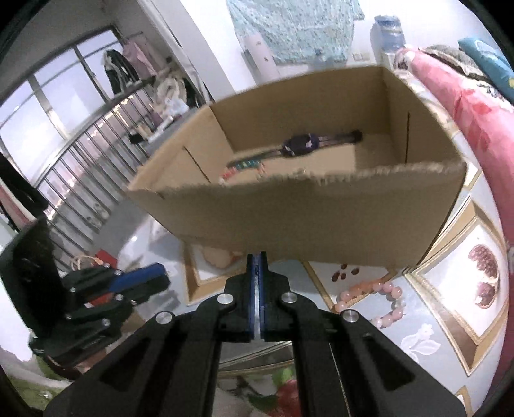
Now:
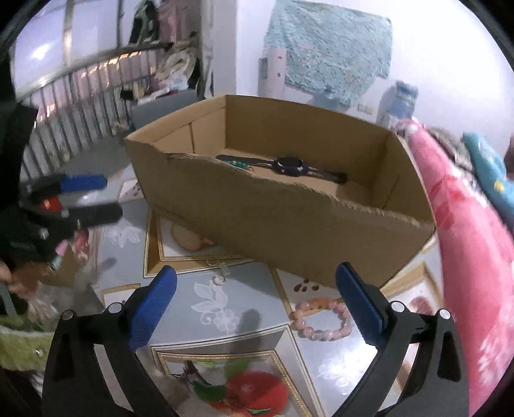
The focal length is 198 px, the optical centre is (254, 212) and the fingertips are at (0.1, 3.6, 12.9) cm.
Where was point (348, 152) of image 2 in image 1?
[350, 107]
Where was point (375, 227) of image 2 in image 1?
[387, 191]
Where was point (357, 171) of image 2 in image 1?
[368, 122]
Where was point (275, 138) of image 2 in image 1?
[273, 123]
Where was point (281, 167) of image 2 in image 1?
[290, 151]
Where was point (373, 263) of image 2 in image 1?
[408, 230]
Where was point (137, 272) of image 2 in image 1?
[180, 302]
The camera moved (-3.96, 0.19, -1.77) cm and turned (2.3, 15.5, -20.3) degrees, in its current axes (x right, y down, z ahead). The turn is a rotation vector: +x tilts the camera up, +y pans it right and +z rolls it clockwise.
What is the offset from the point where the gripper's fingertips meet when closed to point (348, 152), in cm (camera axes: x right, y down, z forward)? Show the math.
Match in image 1: (350, 107)
Lens distortion: too large to triangulate
Estimated depth ≈ 28.8 cm
Right of the camera ≈ 15.2 cm
Down from the camera ≈ -9.7 cm
From the fingertips = (right, down, depth) - fingertips = (15.2, -9.7, 28.8) - (0.1, 3.6, 12.9) = (15.1, -13.3, 15.9) cm
If I closed now, would that point be between the fingertips? no
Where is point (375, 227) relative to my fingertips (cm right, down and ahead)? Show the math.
Match in image 1: (387, 191)
Lens distortion: noticeable, but triangulation still works here
Corrected for the turn = (387, 191) rotated by (-2.3, -15.5, 20.3) degrees = (319, 234)
Disparity in x = 319 - 375 = -56 px
Pixels from centre = 319 - 254 = 65 px
Depth = (focal length · move right - pixels from centre · move ahead) / disparity = (198 · (-3.96) - 65 · (-1.77)) / (-56) = (-784.08 - (-115.05)) / (-56) = -669.03 / (-56) = 11.9 cm
Right of the camera ≈ 8.3 cm
Down from the camera ≈ 1.1 cm
From the fingertips = (right, down, depth) - fingertips = (8.3, 1.1, 11.9) - (0.1, 3.6, 12.9) = (8.2, -2.5, -1.0) cm
If I closed now, would that point be between the fingertips? no
